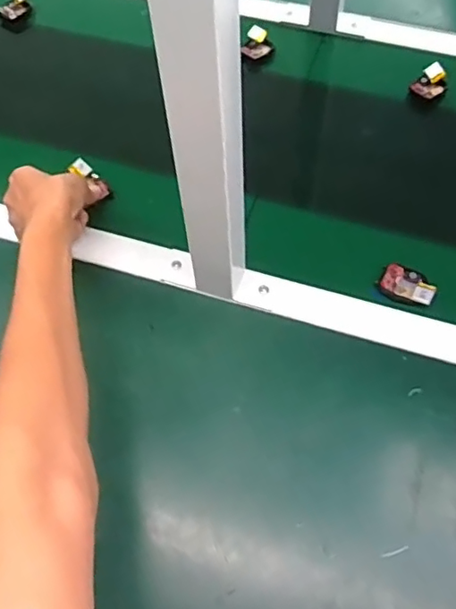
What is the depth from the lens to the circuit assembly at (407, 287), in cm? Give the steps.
Opposite edges: (380, 275), (434, 297)
Physical size across the view: about 5.8 cm
Size in the image = sqrt((434 - 380)^2 + (297 - 275)^2) = 58 px
Focal length: about 570 px
Depth = focal length * physical size / size in the image = 570 * 5.8 / 58 = 57.0 cm
